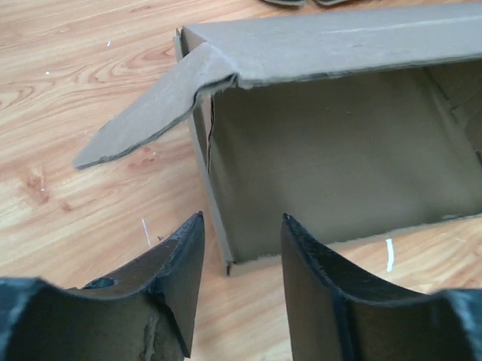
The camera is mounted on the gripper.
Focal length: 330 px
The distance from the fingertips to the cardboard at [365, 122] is 21.3 centimetres.
